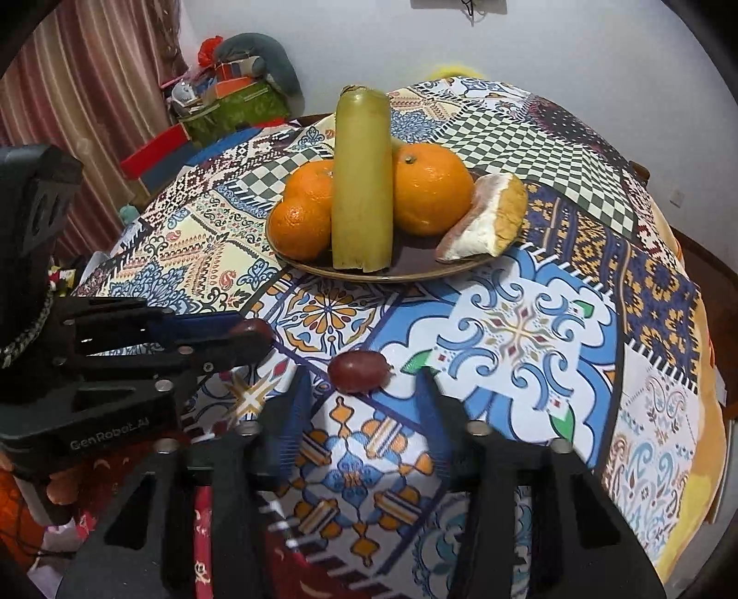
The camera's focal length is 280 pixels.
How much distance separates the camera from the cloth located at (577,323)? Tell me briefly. The camera is 124 millimeters from the cloth located at (577,323).
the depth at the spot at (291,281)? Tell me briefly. About 181 millimeters from the camera.
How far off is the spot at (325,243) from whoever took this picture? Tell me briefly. The spot at (325,243) sits about 153 millimeters away.
